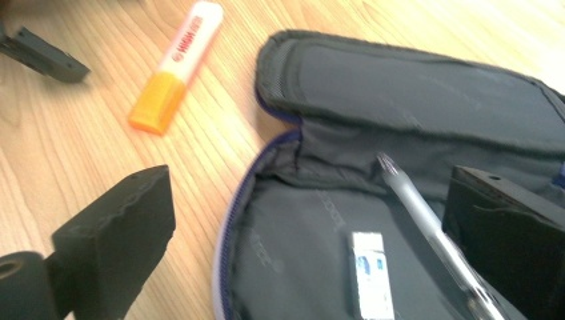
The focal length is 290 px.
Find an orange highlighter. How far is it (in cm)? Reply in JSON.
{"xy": [159, 100], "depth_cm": 18.8}
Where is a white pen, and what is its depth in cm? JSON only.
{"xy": [483, 304], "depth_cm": 15.2}
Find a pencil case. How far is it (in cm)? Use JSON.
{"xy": [444, 111], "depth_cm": 17.4}
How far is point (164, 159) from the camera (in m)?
0.19
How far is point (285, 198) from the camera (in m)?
0.17
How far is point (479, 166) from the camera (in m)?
0.17
